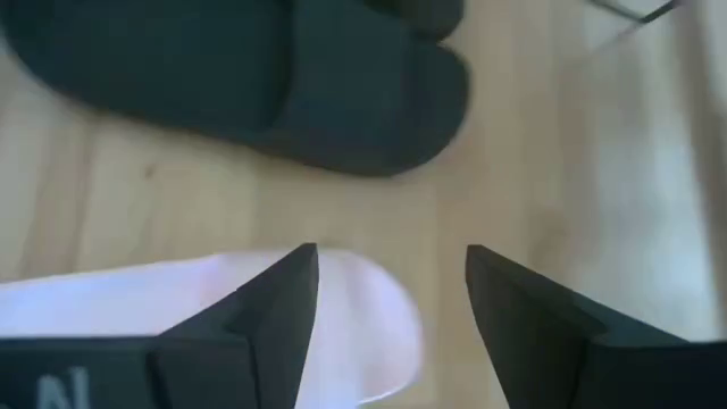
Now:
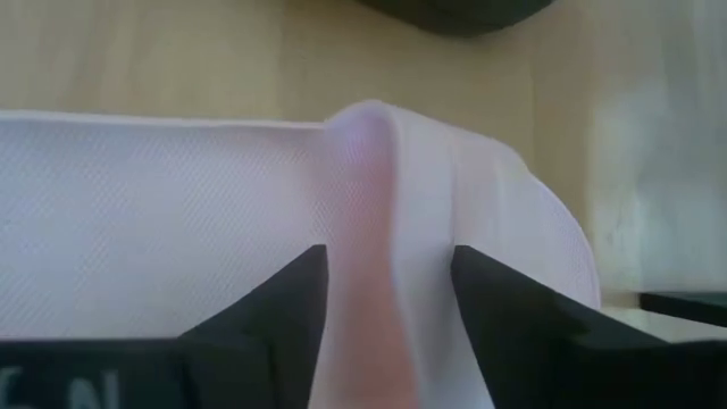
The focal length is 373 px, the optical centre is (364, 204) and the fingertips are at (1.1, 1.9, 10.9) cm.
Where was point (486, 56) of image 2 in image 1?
[399, 189]
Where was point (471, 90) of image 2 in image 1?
[387, 214]
